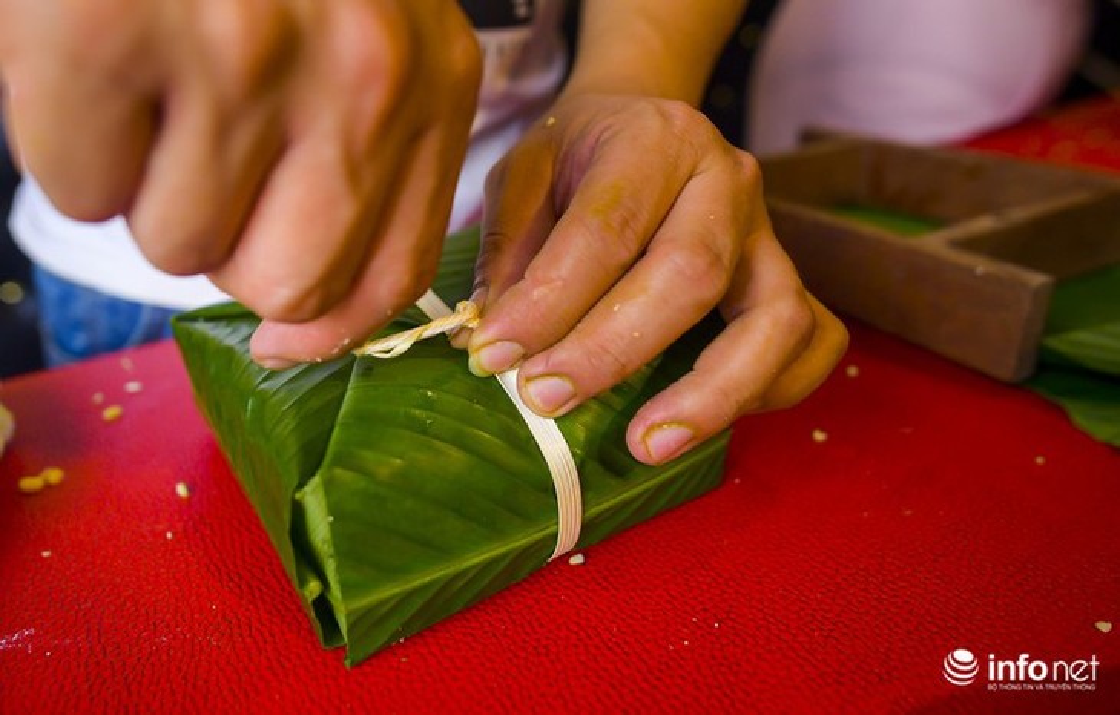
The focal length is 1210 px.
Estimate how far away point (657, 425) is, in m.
0.31
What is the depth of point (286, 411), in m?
0.31
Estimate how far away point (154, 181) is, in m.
0.21
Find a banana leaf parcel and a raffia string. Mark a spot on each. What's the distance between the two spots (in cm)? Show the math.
Banana leaf parcel: pixel (419, 468), depth ≈ 30.0 cm
Raffia string: pixel (510, 385), depth ≈ 31.4 cm
Gap in the image plane ≈ 3.0 cm
Depth gap = 31.4 - 30.0 = 1.4 cm
Straight-line distance = √(gap in the image plane² + depth gap²) = √(3.0² + 1.4²) = 3.3 cm
